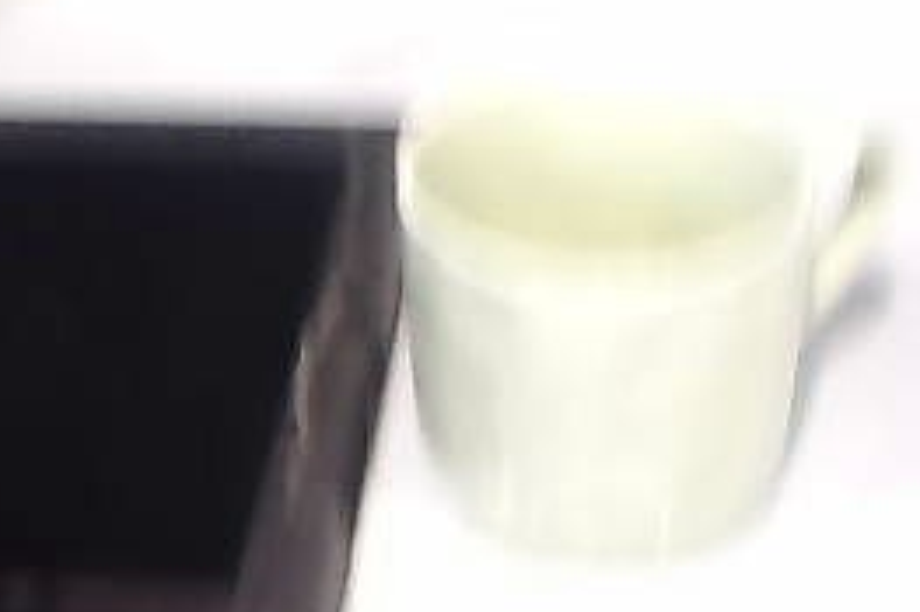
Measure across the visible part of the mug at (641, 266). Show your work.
Actual size ~ 11.0 cm
Edges: (641, 71), (641, 557)
Apparent size = 557 - 71 = 486 px
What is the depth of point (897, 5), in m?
0.57
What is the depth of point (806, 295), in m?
0.34
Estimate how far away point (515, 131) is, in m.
0.36
